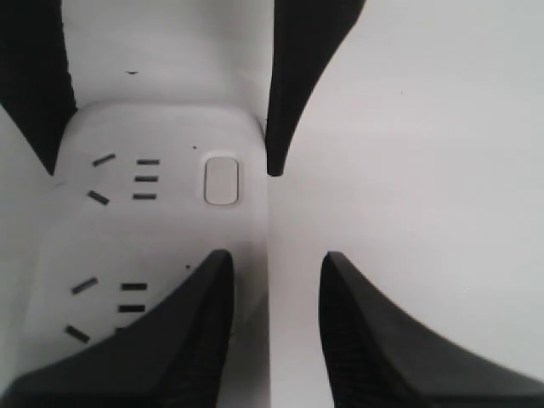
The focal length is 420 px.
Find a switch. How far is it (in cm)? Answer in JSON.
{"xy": [222, 169], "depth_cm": 14.8}
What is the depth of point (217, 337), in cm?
9.6
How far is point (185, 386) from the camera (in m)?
0.063
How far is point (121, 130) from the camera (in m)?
0.147
